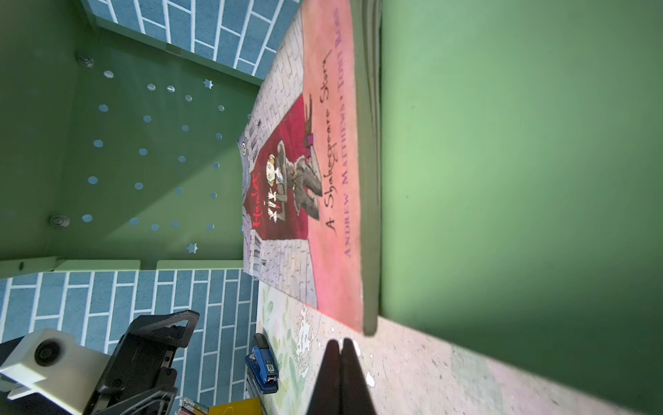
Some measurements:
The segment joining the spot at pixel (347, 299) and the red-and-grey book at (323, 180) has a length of 4.7 cm.
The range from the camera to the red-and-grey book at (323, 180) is 10.1 cm.
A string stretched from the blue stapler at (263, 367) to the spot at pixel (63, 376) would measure 34.5 cm.
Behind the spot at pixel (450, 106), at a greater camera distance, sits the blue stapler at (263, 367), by 44.3 cm.
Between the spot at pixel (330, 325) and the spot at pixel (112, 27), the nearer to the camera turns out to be the spot at pixel (112, 27).
